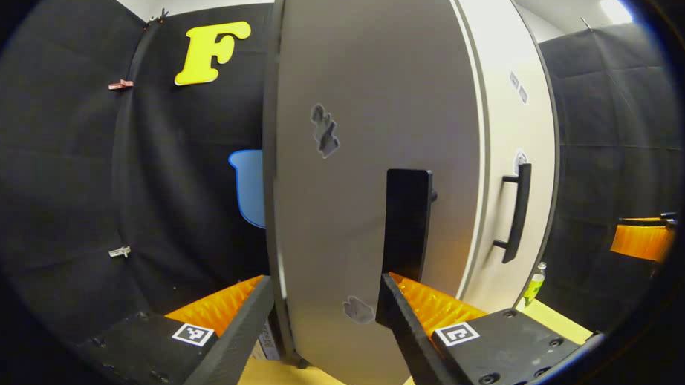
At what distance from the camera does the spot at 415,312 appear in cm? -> 10.1 centimetres.
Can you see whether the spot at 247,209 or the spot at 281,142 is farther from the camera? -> The spot at 247,209.
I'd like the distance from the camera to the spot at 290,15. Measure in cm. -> 27.6 centimetres.
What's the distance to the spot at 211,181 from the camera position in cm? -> 75.5 centimetres.
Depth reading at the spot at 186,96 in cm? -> 66.3 centimetres.
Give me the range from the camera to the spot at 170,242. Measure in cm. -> 71.4 centimetres.
